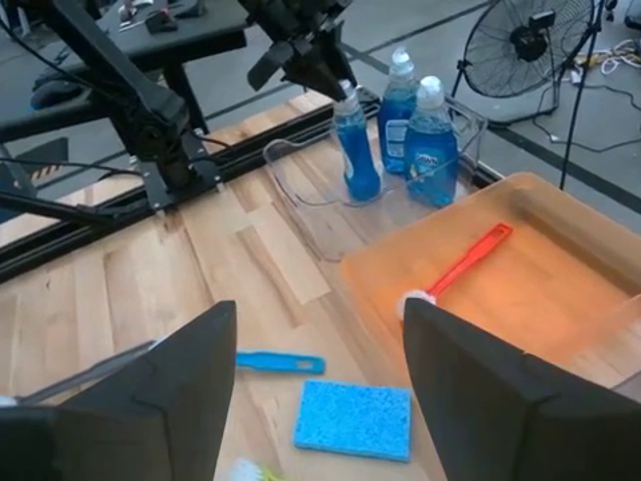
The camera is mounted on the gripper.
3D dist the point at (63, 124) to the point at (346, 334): 91.5 cm
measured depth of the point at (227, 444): 41.5 cm
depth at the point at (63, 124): 99.7 cm
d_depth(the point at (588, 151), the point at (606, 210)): 24.9 cm
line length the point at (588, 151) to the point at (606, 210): 36.8 cm
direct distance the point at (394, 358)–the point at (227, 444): 18.8 cm
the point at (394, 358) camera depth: 45.4 cm
